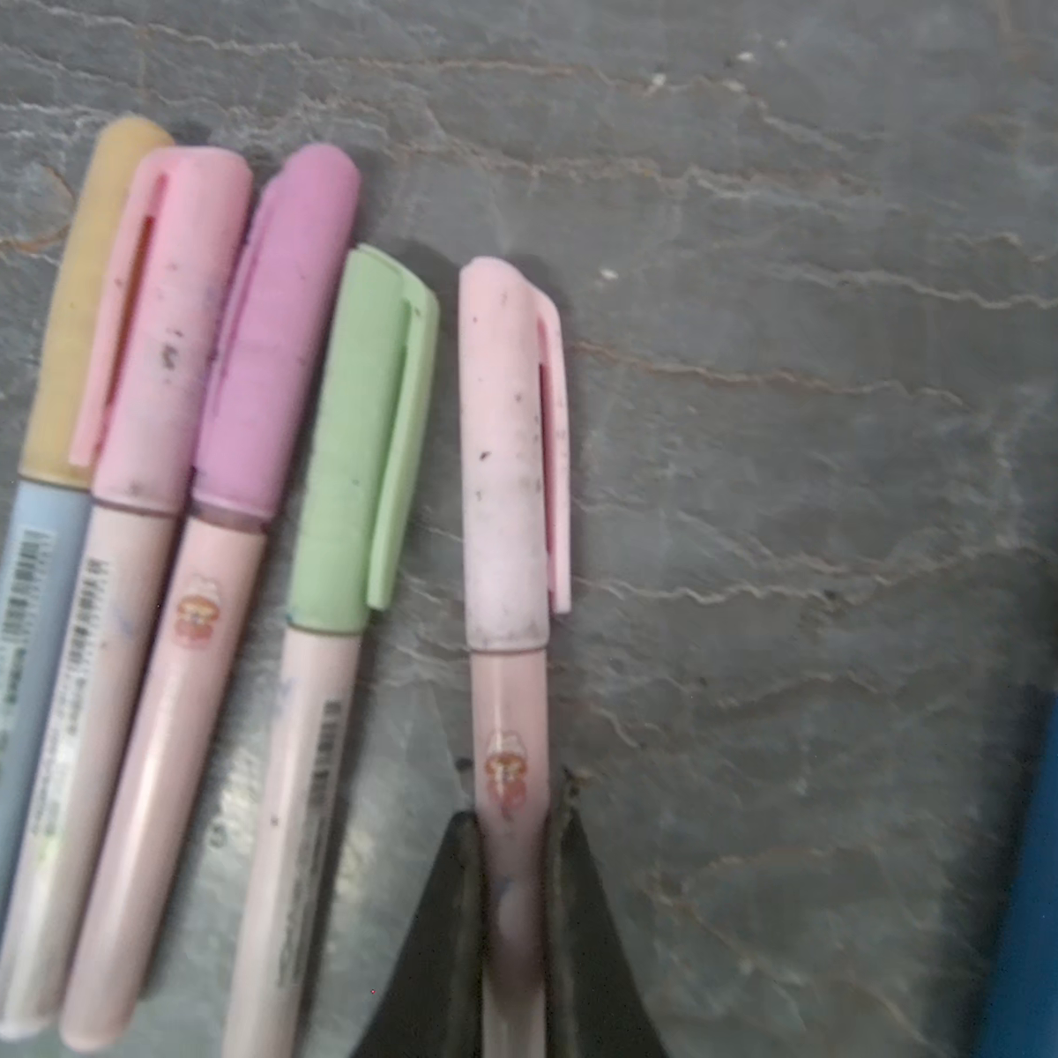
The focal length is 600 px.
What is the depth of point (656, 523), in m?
0.103
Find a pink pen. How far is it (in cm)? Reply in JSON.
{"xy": [186, 207], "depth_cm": 9.7}
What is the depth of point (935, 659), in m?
0.099
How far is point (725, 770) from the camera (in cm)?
9.9
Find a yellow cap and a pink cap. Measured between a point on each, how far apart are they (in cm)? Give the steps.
Yellow cap: at (133, 134), depth ≈ 9.9 cm
Pink cap: at (304, 218), depth ≈ 9.8 cm
Difference in the image plane ≈ 3.2 cm
Depth difference = 9.9 − 9.8 = 0.1 cm
Straight-line distance = √(difference in the image plane² + depth difference²) = √(3.2² + 0.1²) = 3.2 cm
